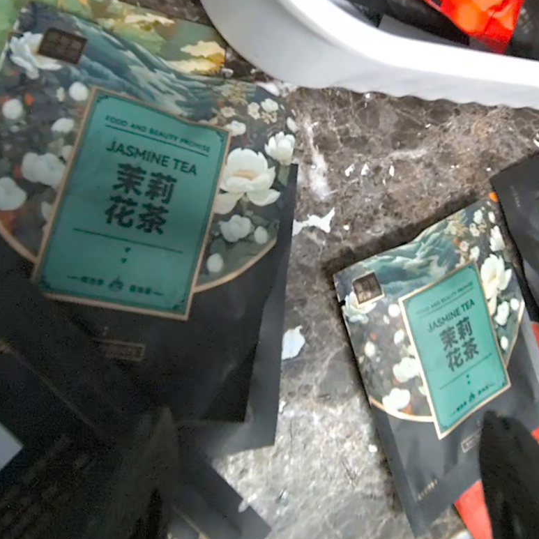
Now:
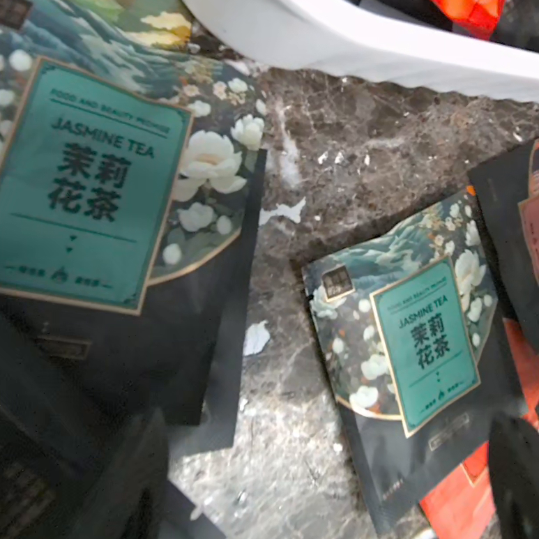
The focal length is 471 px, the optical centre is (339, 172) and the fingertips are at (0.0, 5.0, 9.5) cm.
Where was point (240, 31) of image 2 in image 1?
[270, 55]
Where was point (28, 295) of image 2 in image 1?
[90, 303]
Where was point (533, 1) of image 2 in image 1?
out of view
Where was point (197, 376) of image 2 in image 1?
[240, 378]
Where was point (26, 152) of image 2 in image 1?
[85, 173]
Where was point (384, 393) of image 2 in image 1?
[416, 396]
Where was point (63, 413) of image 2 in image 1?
[123, 410]
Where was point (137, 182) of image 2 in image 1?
[182, 197]
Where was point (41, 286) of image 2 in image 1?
[101, 294]
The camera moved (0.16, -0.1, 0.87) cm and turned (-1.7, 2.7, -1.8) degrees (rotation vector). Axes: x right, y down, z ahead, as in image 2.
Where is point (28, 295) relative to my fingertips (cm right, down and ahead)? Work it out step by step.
Match in image 1: (90, 303)
Lens distortion: small
Corrected for the turn = (90, 303) rotated by (1.7, -2.7, 1.8) degrees = (59, 283)
Shift in x = 59 - 28 = 31 px
Pixels from centre = 59 - 339 = -280 px
Depth = (focal length * move right - pixels from centre * move ahead) / shift = (471 * 0.16 - (-280) * 0.87) / 31 = (75.36 - (-243.6)) / 31 = 318.96 / 31 = 10.3 cm
Right of the camera ~ -6.8 cm
Down from the camera ~ 2.5 cm
From the fingertips = (right, down, depth) - fingertips = (-6.8, 2.5, 10.3) - (0.0, 5.0, 9.5) = (-6.8, -2.5, 0.8) cm
Between the fingers? no
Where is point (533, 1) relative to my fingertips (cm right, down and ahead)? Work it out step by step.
Match in image 1: out of view, so can't triangulate
Depth by eye ~ 19.2 cm
Right of the camera ~ 7.9 cm
Down from the camera ~ -6.6 cm
From the fingertips = (right, down, depth) - fingertips = (7.9, -6.6, 19.2) - (0.0, 5.0, 9.5) = (7.9, -11.6, 9.7) cm
Between the fingers? no
